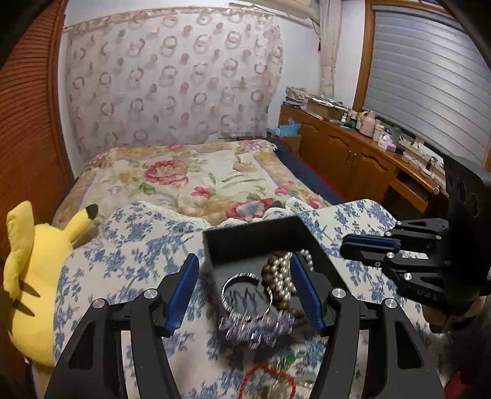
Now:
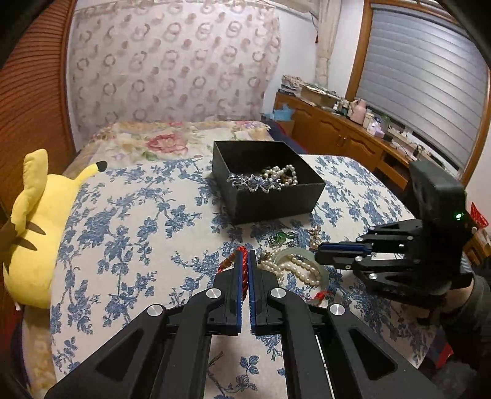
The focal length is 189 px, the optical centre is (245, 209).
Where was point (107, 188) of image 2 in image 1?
[86, 280]
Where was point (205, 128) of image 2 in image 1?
[207, 151]
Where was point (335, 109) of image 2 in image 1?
[343, 121]
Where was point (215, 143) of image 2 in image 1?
[203, 236]
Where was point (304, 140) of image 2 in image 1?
[313, 160]
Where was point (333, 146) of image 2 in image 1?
[343, 163]
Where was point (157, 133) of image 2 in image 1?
[156, 159]
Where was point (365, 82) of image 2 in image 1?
[372, 90]
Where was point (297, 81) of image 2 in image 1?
[302, 93]
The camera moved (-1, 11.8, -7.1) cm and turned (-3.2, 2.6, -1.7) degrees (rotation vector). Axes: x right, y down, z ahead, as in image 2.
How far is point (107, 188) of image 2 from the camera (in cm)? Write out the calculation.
Match in image 1: (86, 280)
Lens distortion: too large to triangulate
Depth: about 24.8 cm
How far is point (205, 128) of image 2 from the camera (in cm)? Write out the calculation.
Match in image 1: (207, 151)
Lens distortion: too large to triangulate
Depth: about 122.6 cm
